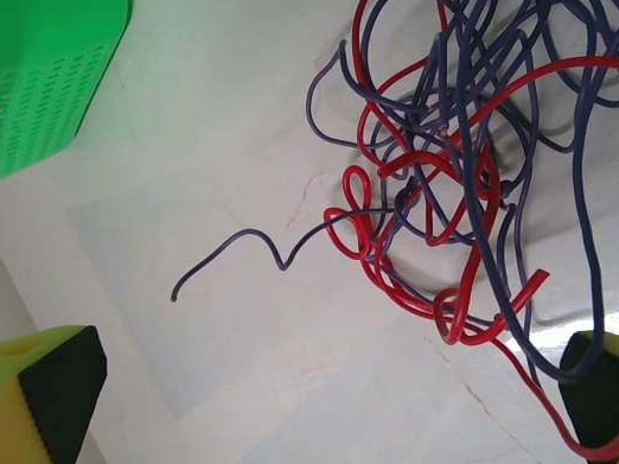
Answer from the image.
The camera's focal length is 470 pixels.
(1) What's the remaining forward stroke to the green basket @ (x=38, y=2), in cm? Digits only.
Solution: 14.7
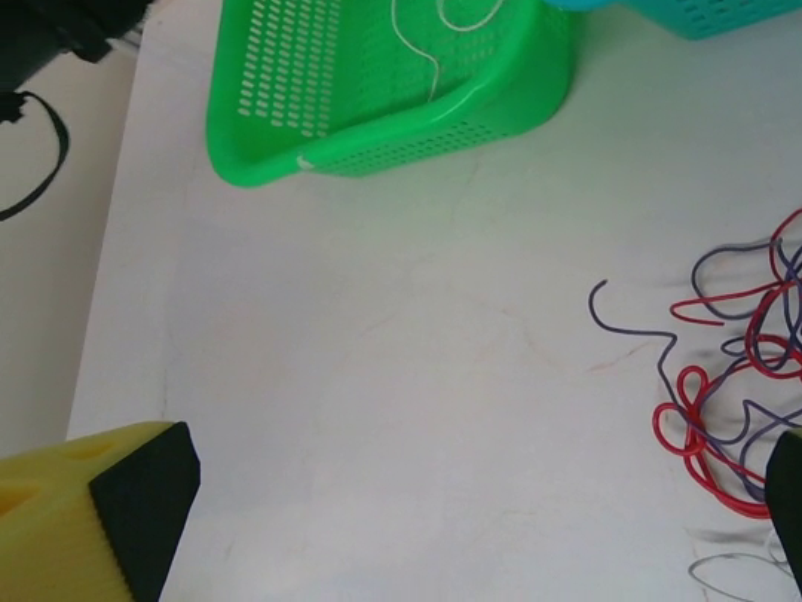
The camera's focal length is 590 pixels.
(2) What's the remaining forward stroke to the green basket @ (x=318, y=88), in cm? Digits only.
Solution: 38.6
